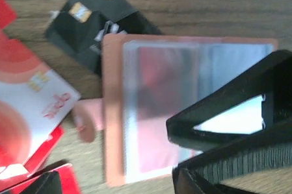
Query: gripper pushed 16 cm where it points... still short of the black card near [93, 19]?
Result: no
Query: up/down in my cam frame to face the black card near [93, 19]
Tell me briefly.
Result: Up, as the camera sees it.
Query: Is the black card near [93, 19] sitting left or right of the fingertips? Tell me briefly.
Result: From what I can see, left.
